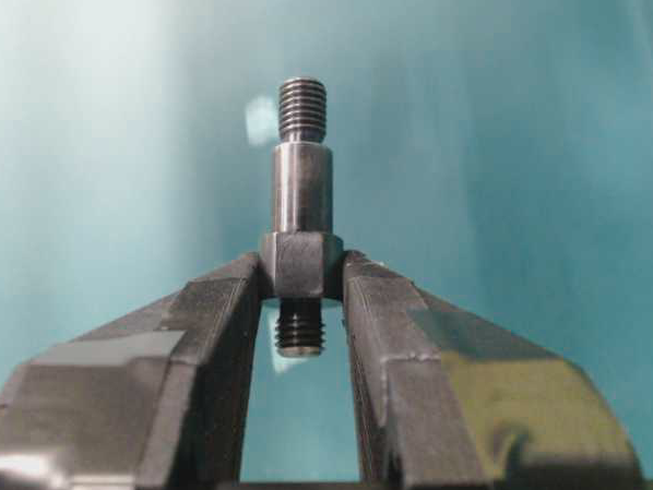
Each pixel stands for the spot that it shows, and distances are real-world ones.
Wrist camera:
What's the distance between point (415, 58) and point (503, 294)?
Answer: The straight-line distance between point (415, 58) and point (503, 294) is 8.8 cm.
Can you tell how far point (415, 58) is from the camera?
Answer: Point (415, 58) is at a depth of 25.2 cm.
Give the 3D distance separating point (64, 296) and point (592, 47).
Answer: The vector from point (64, 296) to point (592, 47) has a length of 20.5 cm.
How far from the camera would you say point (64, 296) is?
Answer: Relative to the camera, point (64, 296) sits at a depth of 24.9 cm.
